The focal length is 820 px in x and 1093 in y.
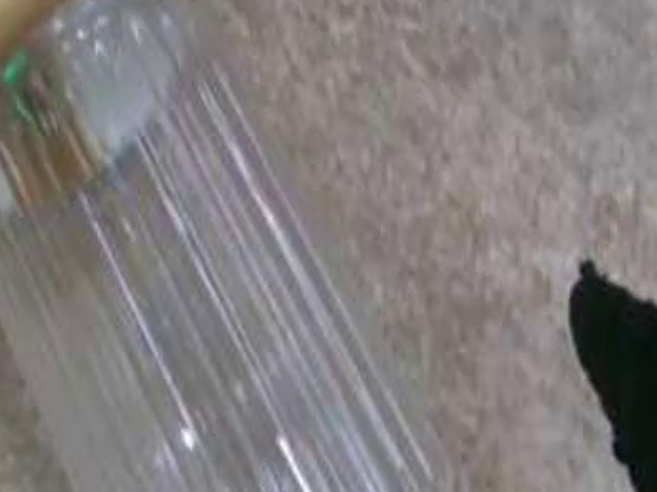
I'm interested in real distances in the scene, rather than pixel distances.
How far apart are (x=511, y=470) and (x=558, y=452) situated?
12 millimetres

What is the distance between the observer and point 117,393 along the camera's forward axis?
13.6cm

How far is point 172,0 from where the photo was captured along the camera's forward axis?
133 millimetres

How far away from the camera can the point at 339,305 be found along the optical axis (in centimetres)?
17.1

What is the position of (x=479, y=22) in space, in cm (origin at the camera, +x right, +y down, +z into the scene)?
(3.6, -4.2, 21.9)

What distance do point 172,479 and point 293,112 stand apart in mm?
76

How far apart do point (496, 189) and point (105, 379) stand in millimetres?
104

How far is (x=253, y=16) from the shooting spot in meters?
0.195

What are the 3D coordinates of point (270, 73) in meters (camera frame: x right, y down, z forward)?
(-0.014, -0.030, 0.190)

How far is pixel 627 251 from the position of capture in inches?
8.16

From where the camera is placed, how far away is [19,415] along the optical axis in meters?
0.145

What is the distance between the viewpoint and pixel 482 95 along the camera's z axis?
210mm

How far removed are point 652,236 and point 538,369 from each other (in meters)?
0.045

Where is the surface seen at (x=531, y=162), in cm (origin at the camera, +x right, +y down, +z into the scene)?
(4.7, -1.5, 20.8)

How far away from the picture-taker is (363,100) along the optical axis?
0.648 feet

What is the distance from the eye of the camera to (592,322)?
123 mm
